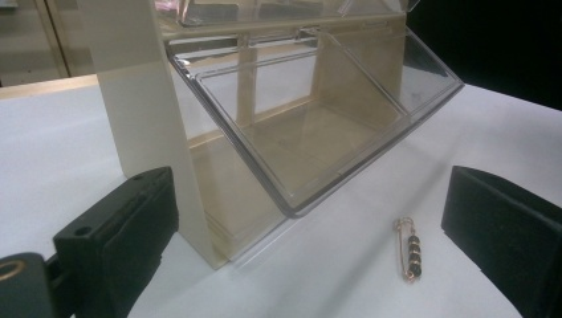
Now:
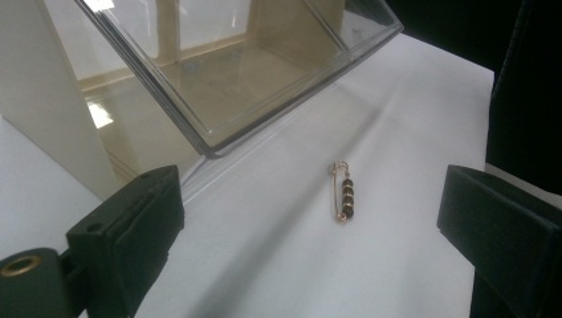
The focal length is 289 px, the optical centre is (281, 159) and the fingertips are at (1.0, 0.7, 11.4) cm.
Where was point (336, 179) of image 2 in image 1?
[401, 235]
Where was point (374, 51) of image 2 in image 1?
[434, 111]
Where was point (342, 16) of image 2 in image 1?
[400, 82]
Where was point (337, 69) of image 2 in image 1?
[399, 132]
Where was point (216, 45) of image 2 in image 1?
[284, 108]
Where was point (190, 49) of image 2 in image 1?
[263, 112]
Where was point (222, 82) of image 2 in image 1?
[290, 142]
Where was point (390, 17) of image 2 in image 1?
[450, 77]
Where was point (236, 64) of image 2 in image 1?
[301, 123]
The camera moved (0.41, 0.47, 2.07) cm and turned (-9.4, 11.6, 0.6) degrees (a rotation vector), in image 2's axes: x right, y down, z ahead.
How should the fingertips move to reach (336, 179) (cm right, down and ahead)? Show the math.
In image 1: (401, 235)
Lens distortion: small
Without the rotation = (401, 235) rotated by (9.4, -11.6, -0.6) degrees = (335, 182)
Shift in y = 182 − 179 = 3 px, too small to triangulate
Depth ≈ 21.7 cm
Right of the camera = (x − centre x) × depth ÷ focal length = (336 − 281) × 21.7 ÷ 289 = 4.1 cm
Down from the camera = (y − centre y) × depth ÷ focal length = (179 − 159) × 21.7 ÷ 289 = 1.5 cm
Offset = (right, down, depth) − fingertips = (4.1, 1.5, 21.7) − (1.0, 0.7, 11.4) = (3.1, 0.8, 10.3) cm
Would closing now pinch that exact spot? no
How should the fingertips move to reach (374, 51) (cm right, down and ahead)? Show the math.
In image 1: (434, 111)
Lens distortion: small, but the shift is too small to rely on once the turn is undone
Depth ≈ 21.4 cm
Right of the camera ≈ 7.0 cm
Down from the camera ≈ -8.1 cm
Offset = (right, down, depth) − fingertips = (7.0, -8.1, 21.4) − (1.0, 0.7, 11.4) = (6.0, -8.8, 10.0) cm
Would closing now pinch that exact spot? no
